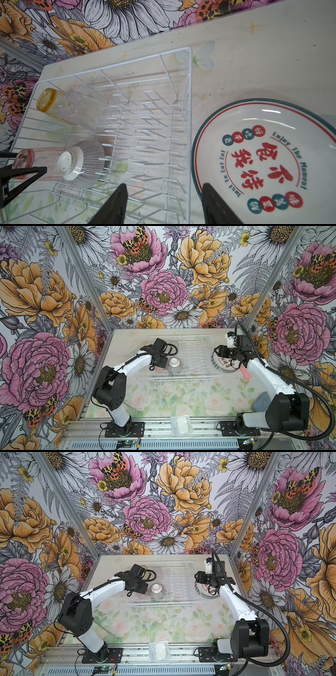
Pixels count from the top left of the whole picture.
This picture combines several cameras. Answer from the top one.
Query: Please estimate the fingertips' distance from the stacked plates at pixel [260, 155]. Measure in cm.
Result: Approximately 18.7cm
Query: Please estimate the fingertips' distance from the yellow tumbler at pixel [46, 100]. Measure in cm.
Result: Approximately 38.1cm
